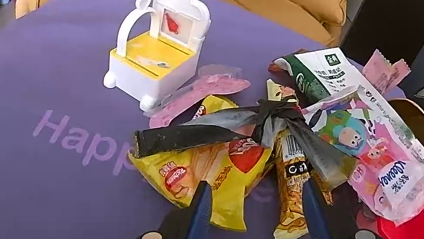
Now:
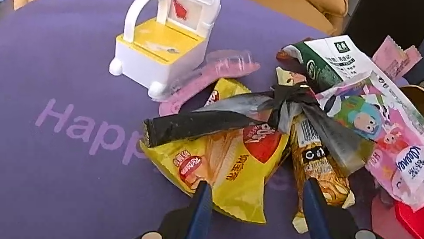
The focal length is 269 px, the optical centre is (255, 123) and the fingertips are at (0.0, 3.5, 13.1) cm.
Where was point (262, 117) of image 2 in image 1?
[246, 131]
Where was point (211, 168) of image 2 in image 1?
[196, 178]
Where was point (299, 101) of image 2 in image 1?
[284, 116]
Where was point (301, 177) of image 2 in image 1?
[284, 190]
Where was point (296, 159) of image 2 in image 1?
[280, 173]
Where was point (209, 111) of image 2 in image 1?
[196, 125]
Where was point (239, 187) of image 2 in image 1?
[222, 196]
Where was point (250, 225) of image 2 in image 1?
[231, 232]
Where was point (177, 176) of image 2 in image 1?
[163, 186]
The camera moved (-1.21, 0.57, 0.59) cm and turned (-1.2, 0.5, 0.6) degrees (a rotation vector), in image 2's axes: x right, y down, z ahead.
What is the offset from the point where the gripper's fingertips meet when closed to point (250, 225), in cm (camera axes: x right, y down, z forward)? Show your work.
In image 1: (231, 232)
Lens distortion: too large to triangulate
Estimated depth: about 15.1 cm
Right of the camera: about -0.3 cm
Down from the camera: about 6.0 cm
Offset = (right, down, depth) - fingertips = (-0.3, 6.0, 15.1) - (0.0, 3.5, 13.1) = (-0.3, 2.5, 2.0) cm
Would closing now pinch that exact spot? no
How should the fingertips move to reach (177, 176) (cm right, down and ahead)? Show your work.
In image 1: (163, 186)
Lens distortion: too large to triangulate
Estimated depth: about 14.2 cm
Right of the camera: about -4.3 cm
Down from the camera: about 2.9 cm
Offset = (right, down, depth) - fingertips = (-4.3, 2.9, 14.2) - (0.0, 3.5, 13.1) = (-4.3, -0.6, 1.1) cm
Would closing now pinch that exact spot? maybe
